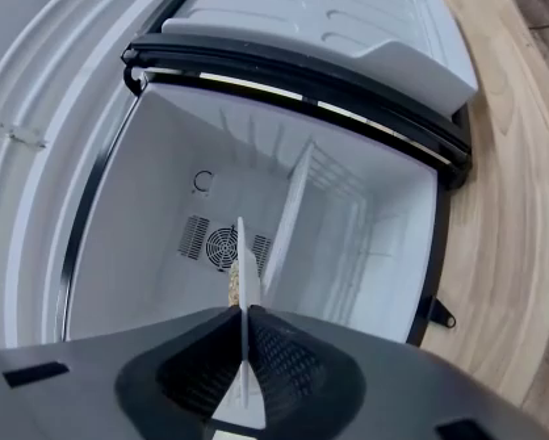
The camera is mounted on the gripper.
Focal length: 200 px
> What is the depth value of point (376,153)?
It's about 235mm away.
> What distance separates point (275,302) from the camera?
Roughly 397mm.
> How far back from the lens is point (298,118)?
The depth is 218mm.
